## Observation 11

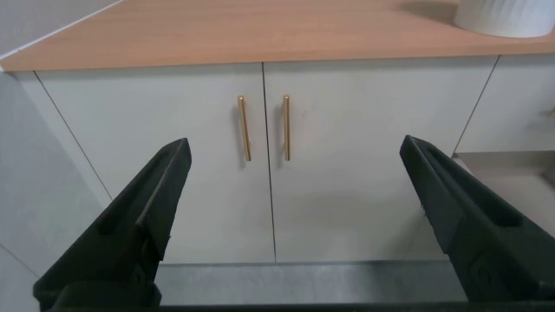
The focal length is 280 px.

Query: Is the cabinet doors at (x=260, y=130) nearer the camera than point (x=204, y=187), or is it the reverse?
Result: the cabinet doors at (x=260, y=130)
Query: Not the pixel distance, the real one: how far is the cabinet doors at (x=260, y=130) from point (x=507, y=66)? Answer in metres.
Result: 0.464 meters
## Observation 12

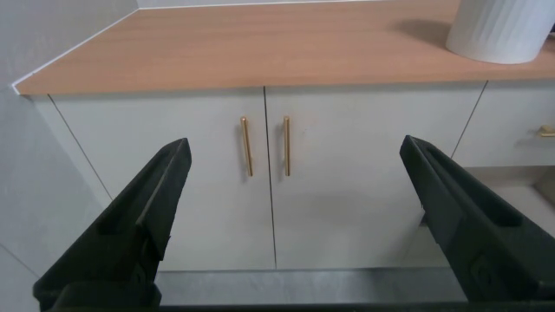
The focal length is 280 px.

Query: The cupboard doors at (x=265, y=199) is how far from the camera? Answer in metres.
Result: 0.727 meters
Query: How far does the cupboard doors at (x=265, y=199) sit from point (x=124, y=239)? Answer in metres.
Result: 0.658 meters
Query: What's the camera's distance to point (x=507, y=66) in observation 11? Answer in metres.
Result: 0.496 meters
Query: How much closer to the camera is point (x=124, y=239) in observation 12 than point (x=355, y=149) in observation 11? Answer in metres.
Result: 0.547 meters
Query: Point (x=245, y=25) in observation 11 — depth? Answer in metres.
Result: 0.592 meters
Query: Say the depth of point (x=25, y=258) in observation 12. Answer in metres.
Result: 0.515 meters
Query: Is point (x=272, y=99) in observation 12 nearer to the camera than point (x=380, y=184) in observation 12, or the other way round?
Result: point (x=272, y=99) in observation 12
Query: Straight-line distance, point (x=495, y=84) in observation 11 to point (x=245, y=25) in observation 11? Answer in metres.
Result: 0.497 meters
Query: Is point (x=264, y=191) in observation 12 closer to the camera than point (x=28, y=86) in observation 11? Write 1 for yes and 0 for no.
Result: 0
